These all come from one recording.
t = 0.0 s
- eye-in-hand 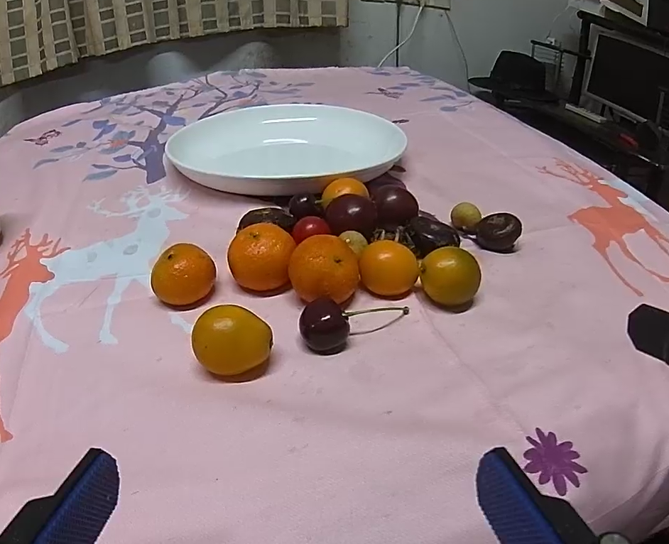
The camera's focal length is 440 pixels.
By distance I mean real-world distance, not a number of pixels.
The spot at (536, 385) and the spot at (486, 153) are 0.386 m apart.
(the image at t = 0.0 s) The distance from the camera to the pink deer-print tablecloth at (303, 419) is 0.191 m.
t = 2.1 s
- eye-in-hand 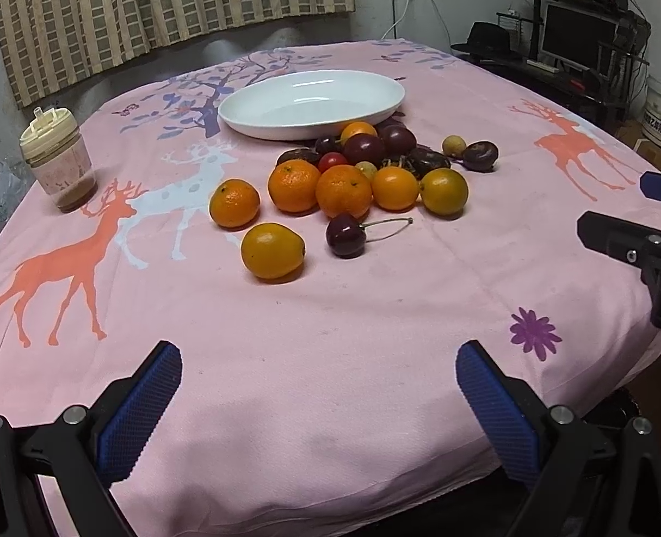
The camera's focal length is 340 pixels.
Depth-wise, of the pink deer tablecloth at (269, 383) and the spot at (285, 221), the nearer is the pink deer tablecloth at (269, 383).
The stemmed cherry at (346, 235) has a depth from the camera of 0.223 m.
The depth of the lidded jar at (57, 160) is 0.275 m.
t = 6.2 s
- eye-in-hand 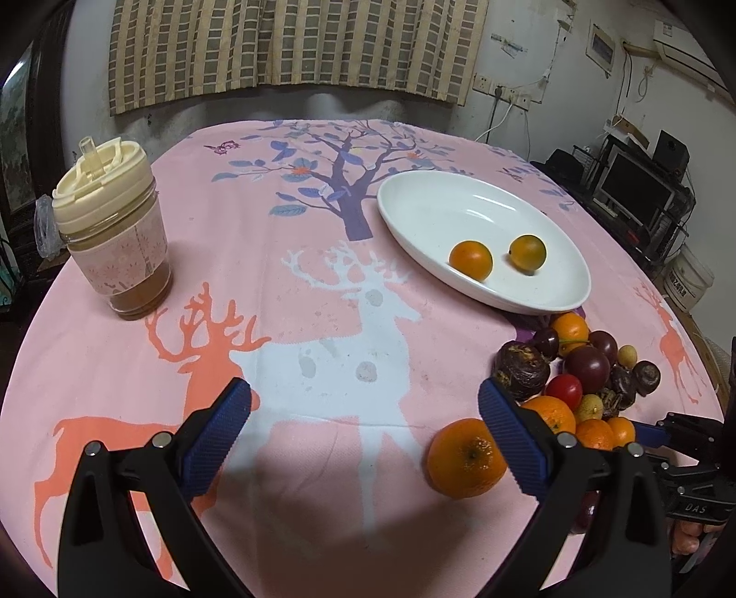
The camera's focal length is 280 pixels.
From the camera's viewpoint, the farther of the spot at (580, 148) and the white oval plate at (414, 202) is the spot at (580, 148).
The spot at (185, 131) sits 0.802 m from the camera.
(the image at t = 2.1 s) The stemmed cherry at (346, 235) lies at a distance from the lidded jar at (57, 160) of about 0.343 m.
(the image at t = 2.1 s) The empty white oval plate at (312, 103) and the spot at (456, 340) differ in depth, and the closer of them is the spot at (456, 340).
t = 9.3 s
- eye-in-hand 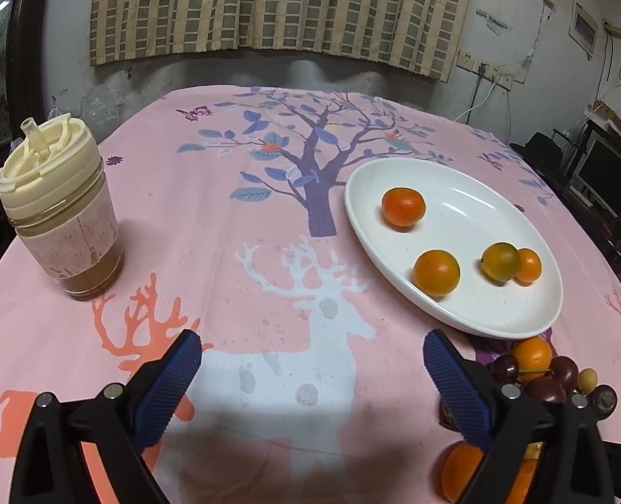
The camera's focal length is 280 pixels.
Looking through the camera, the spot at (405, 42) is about 0.714 m away.
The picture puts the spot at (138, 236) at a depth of 0.215 m.
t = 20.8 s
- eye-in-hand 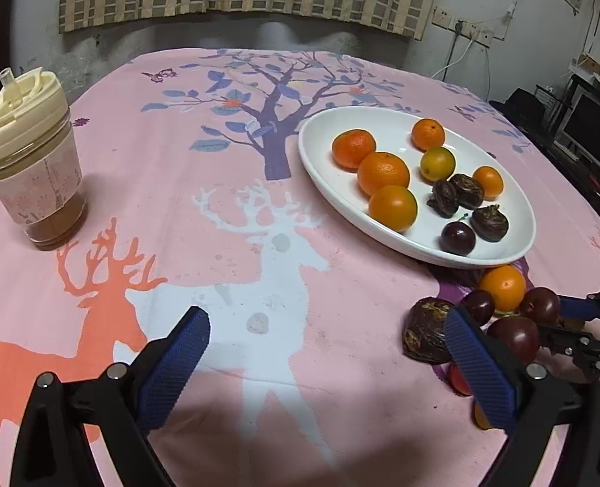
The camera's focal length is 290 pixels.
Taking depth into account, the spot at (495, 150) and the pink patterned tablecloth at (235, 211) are 0.442 m apart.
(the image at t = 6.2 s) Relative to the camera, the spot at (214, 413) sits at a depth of 0.079 m.
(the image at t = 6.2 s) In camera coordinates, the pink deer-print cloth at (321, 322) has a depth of 0.193 m.
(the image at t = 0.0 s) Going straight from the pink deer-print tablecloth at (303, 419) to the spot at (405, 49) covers 1.485 m.
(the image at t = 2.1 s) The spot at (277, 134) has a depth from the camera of 0.340 m.
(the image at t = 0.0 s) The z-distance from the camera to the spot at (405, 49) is 1.377 m.
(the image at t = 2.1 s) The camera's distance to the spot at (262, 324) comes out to 0.189 m.
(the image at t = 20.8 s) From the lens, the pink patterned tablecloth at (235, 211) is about 0.225 m away.
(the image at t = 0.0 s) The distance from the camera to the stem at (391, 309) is 0.250 m.
